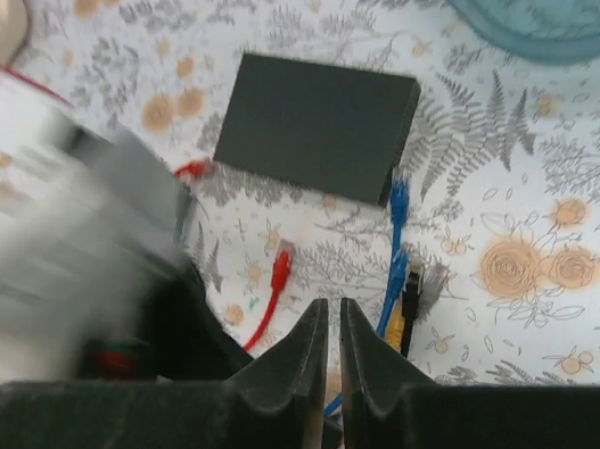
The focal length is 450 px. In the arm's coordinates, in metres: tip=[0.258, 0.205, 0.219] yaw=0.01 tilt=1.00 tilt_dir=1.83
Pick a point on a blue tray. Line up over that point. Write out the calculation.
Blue tray: pixel (558, 19)
Where the gripper would land: (435, 298)
Error right in the image: about 0.093 m
Error up in the image: about 0.203 m
Image right, in the arm's axes = (cos(yaw), sin(yaw)) = (cos(0.01), sin(0.01)) = (1.000, 0.010)
Image up, in the arm's axes = (-sin(yaw), cos(yaw)) = (-0.010, 1.000)
Move = error right * image right + error up * image up = 0.093 * (1.000, 0.010) + 0.203 * (-0.010, 1.000) = (0.091, 0.204) m
Goal = tip + move = (0.258, 0.205) + (0.091, 0.204) = (0.349, 0.409) m
Distance to move = sqrt(0.091^2 + 0.204^2) = 0.223 m
Lined up to begin with (within 0.02 m)? 0.223 >= 0.02, so no
